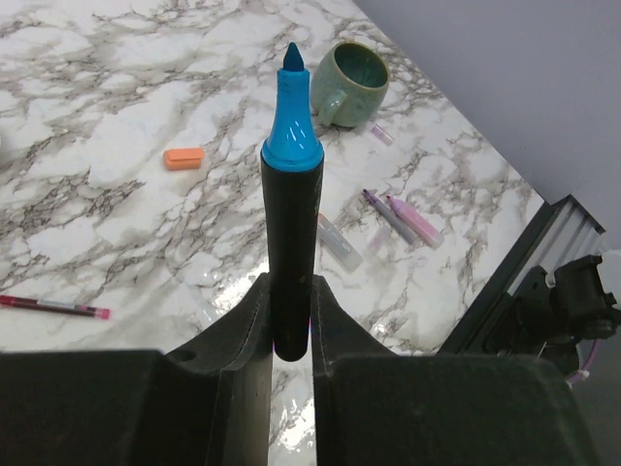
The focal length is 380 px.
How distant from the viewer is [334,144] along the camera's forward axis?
0.56 metres

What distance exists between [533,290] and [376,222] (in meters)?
0.26

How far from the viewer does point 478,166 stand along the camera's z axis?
2.176 feet

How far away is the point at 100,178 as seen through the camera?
0.41 meters

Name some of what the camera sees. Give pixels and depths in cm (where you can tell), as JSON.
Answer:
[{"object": "teal-green mug", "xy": [351, 82]}, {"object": "black marker", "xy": [291, 233], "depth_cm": 10.5}, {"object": "pink-purple marker", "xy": [414, 220], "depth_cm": 54.0}, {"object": "orange cap", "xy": [183, 158], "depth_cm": 43.9}, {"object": "thin red pen", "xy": [53, 307], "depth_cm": 33.8}]

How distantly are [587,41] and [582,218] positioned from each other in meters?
0.31

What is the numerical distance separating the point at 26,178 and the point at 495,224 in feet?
2.08

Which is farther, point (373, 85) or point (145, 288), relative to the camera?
point (373, 85)

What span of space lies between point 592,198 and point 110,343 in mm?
794

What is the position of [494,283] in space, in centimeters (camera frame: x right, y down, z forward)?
(26.8, 6.8, 55.9)

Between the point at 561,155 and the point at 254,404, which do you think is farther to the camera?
the point at 561,155

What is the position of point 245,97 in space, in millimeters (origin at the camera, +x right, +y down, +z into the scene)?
(-96, -197, 534)

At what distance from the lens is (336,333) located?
0.09m

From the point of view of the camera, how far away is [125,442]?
3.5 centimetres

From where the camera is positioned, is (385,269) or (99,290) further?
(385,269)

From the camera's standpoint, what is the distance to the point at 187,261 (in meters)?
0.41

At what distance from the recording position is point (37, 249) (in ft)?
1.18

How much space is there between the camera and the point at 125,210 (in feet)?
1.33
